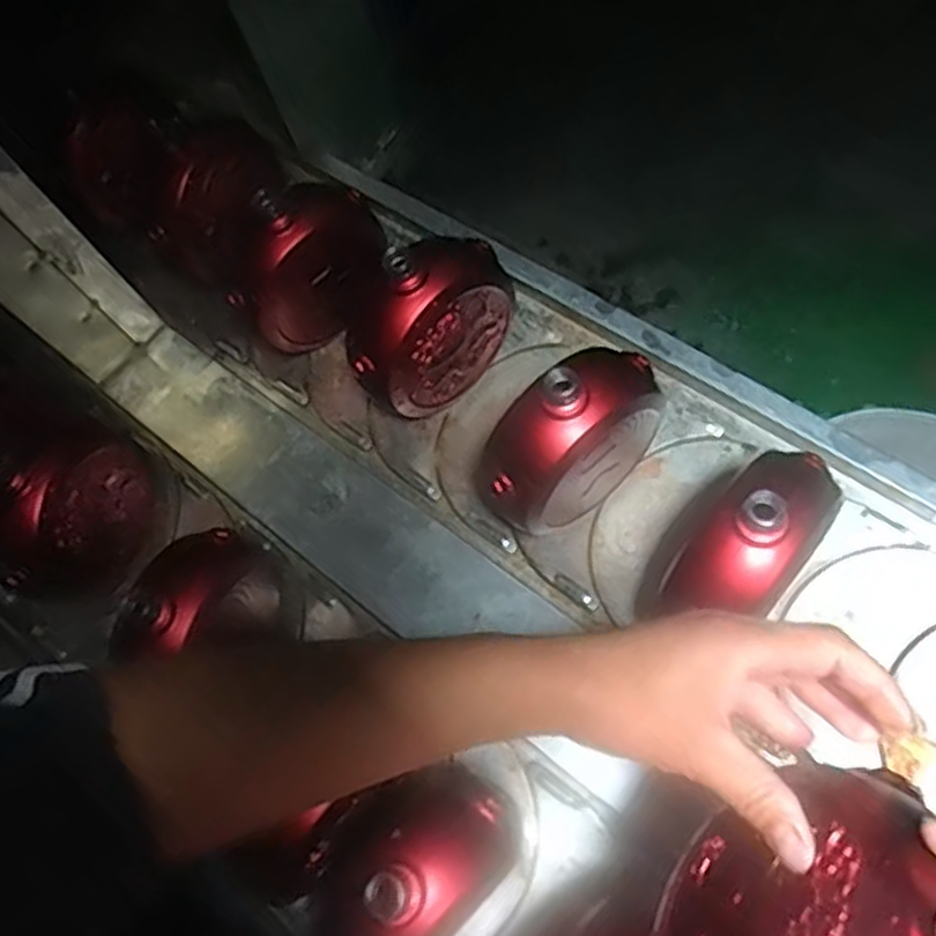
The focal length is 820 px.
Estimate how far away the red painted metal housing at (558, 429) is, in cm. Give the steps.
Opposite edges: (647, 359), (494, 514)
True size ≈ 15.0 cm
Size in the image = √((647 − 494)² + (514 − 359)²) = 218 px
Depth = focal length × true size ÷ size in the image = 820 × 15.0 ÷ 218 = 56.4 cm
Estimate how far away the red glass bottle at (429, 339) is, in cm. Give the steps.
Opposite edges: (476, 238), (387, 410)
True size ≈ 14.7 cm
Size in the image = √((476 − 387)² + (410 − 238)²) = 194 px
Depth = focal length × true size ÷ size in the image = 820 × 14.7 ÷ 194 = 62.1 cm
